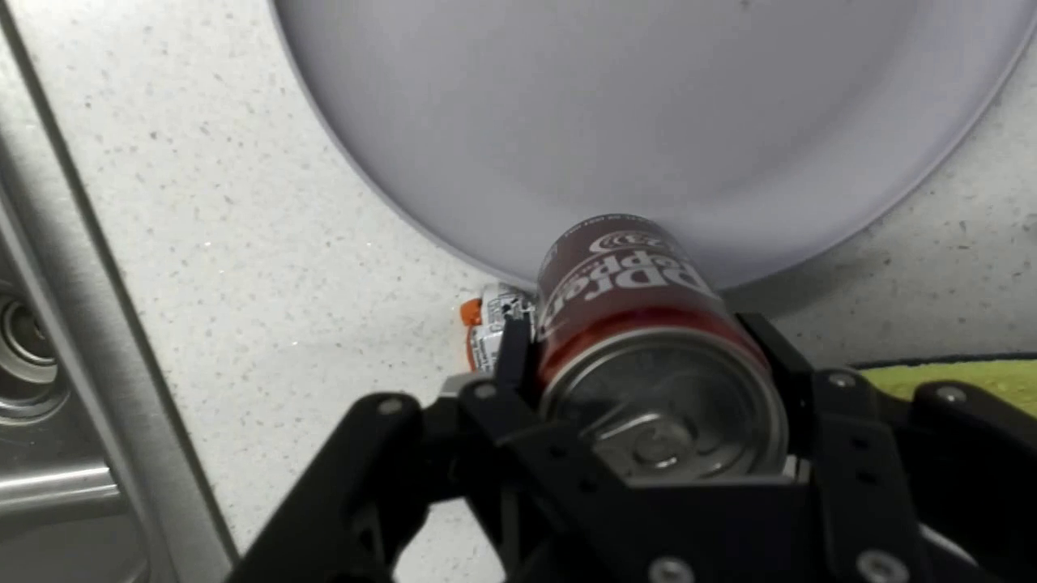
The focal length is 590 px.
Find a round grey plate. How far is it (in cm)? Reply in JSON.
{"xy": [747, 120], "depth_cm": 22.2}
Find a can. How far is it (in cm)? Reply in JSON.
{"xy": [653, 371], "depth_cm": 13.1}
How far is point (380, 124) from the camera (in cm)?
22.4
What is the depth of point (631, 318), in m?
0.132
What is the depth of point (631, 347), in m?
0.129
